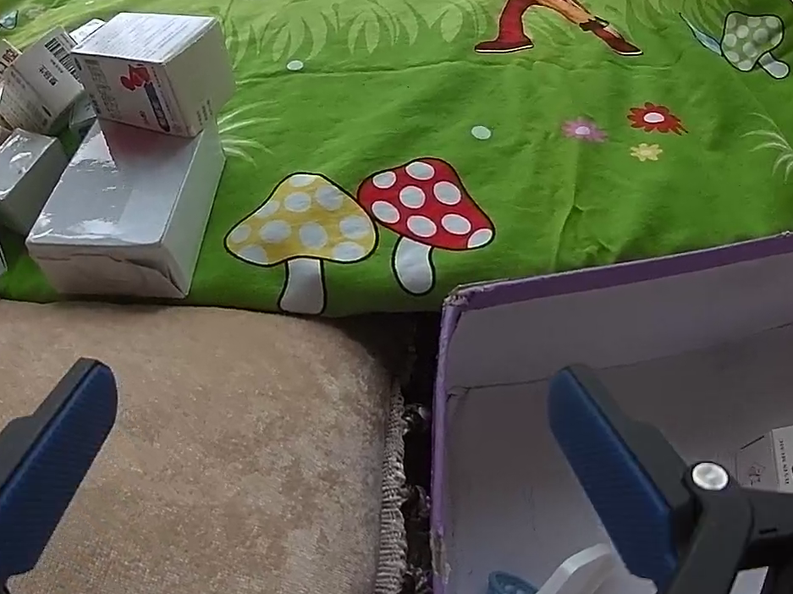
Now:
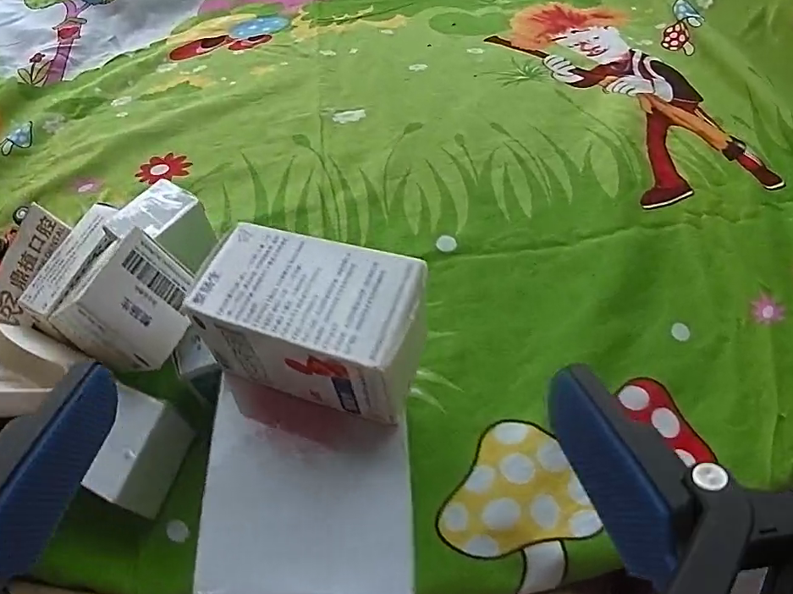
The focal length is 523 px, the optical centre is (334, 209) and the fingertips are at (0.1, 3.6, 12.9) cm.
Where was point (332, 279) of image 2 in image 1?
[158, 29]
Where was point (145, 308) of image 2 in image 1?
[54, 73]
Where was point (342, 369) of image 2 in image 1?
[146, 73]
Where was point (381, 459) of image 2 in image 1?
[175, 158]
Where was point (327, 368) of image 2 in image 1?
[140, 76]
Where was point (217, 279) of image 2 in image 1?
[93, 37]
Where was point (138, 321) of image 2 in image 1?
[48, 81]
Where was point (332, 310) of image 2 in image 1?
[150, 41]
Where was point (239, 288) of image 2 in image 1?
[104, 38]
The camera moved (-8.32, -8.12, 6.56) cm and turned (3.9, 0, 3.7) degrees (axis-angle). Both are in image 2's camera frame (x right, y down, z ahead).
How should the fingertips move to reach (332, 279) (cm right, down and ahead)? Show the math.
Same point in image 1: (158, 29)
Lens distortion: too large to triangulate
Estimated depth ≈ 15.3 cm
Right of the camera = (x − centre x) × depth ÷ focal length = (332 − 334) × 15.3 ÷ 523 = -0.1 cm
Down from the camera = (y − centre y) × depth ÷ focal length = (279 − 209) × 15.3 ÷ 523 = 2.0 cm
From the fingertips = (right, down, depth) − fingertips = (-0.1, 2.0, 15.3) − (0.1, 3.6, 12.9) = (-0.2, -1.6, 2.4) cm
Is that point where the fingertips would close? no
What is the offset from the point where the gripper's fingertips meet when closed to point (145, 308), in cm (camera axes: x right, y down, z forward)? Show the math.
Same point in image 1: (54, 73)
Lens distortion: too large to triangulate
Estimated depth ≈ 17.8 cm
Right of the camera ≈ -6.8 cm
Down from the camera ≈ 3.6 cm
From the fingertips = (right, down, depth) − fingertips = (-6.8, 3.6, 17.8) − (0.1, 3.6, 12.9) = (-6.9, 0.0, 4.9) cm
Is that point where the fingertips would close? no
